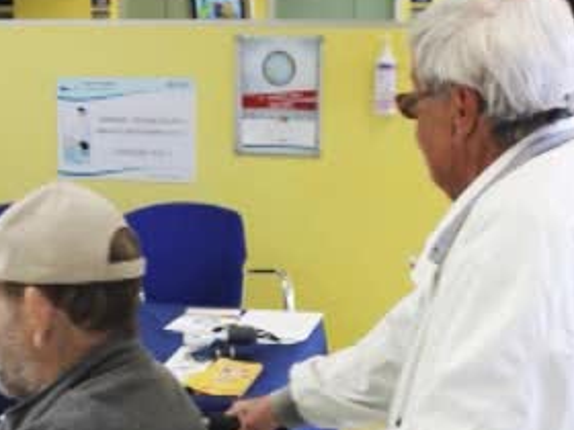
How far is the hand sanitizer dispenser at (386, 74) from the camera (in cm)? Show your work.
Opposite edges: (385, 41), (385, 116)
Physical size ≈ 27.8 cm
Size in the image = 116 − 41 = 75 px
Focal length ≈ 1100 px
Distance = focal length × physical size / size in the image = 1100 × 27.8 / 75 = 407.7 cm
